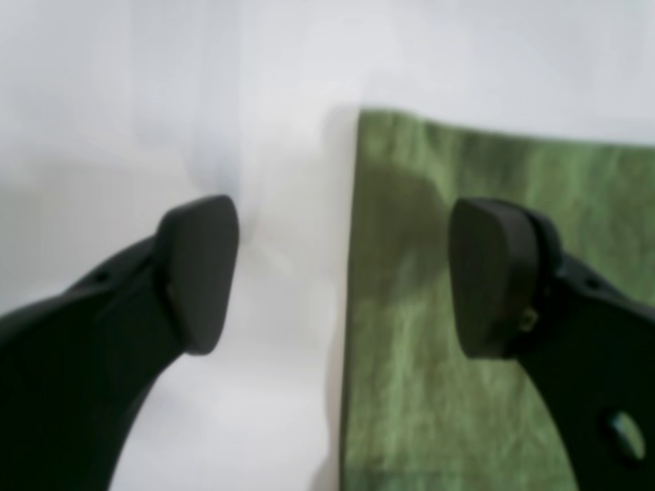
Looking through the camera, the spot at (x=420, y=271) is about 5.1 inches away.
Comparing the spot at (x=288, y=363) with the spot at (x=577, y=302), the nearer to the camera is the spot at (x=577, y=302).
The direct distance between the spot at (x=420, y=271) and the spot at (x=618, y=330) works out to 2.9 inches.
